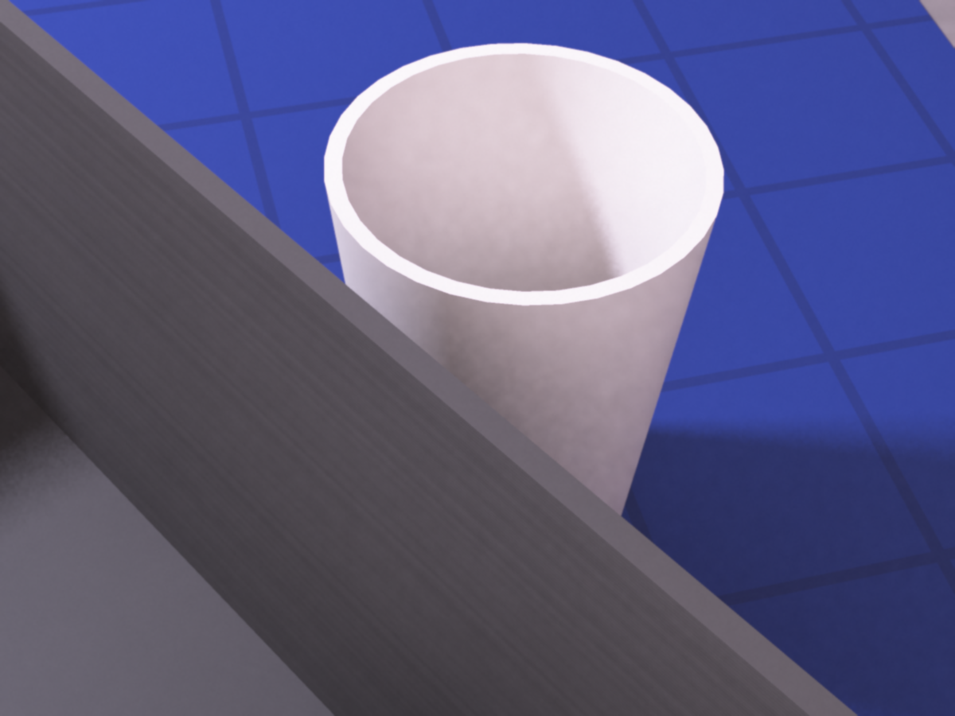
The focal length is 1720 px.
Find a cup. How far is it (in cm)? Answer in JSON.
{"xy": [532, 216], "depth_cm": 34.6}
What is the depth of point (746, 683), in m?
0.206
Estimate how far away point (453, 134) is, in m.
0.331
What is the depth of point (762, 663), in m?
0.203
